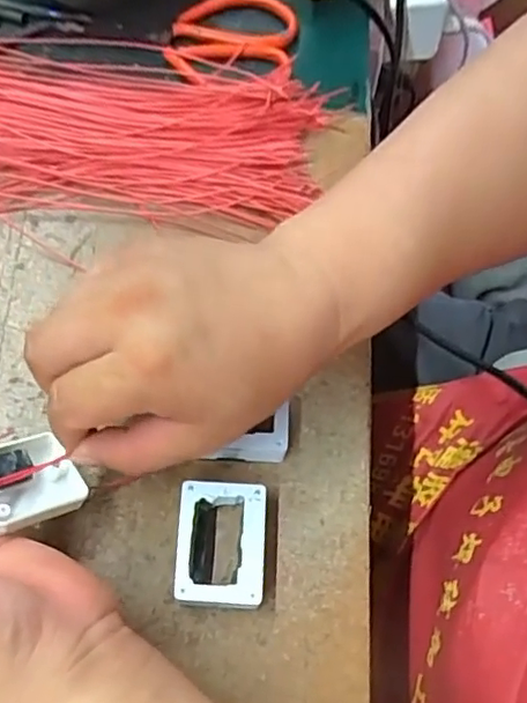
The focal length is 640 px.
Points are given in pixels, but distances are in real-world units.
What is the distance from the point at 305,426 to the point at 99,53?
0.887 feet

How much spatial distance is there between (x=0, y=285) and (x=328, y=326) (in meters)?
0.189

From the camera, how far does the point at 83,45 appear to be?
447 mm

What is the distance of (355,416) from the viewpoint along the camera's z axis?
0.337 meters

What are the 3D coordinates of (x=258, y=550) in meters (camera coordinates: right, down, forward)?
(-0.003, 0.092, 0.281)

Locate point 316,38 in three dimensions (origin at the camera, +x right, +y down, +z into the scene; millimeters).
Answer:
(28, -185, 484)

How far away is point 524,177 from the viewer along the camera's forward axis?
11.67 inches

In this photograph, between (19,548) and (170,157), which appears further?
(170,157)

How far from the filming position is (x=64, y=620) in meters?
0.207

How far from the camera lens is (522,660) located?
0.263 meters

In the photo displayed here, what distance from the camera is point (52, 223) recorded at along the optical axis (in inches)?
15.01

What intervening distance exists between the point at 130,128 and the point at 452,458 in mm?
278

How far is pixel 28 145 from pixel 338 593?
299 millimetres

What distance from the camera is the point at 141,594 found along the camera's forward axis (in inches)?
10.95

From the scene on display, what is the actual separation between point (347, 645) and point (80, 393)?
163mm

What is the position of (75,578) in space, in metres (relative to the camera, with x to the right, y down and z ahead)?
(-0.073, 0.089, 0.231)

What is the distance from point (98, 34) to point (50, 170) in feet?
0.365

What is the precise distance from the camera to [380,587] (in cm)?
41.9

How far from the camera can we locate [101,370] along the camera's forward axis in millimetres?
244
